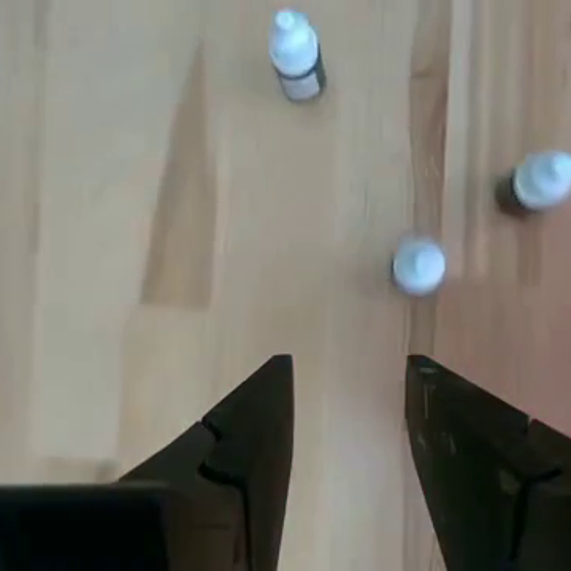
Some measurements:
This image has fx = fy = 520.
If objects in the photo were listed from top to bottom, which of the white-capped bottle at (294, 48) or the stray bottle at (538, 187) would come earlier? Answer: the white-capped bottle
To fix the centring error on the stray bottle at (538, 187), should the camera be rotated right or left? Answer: right
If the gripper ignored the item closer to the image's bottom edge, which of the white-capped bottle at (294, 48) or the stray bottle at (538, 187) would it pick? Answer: the white-capped bottle
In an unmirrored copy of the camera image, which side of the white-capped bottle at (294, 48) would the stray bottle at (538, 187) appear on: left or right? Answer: right
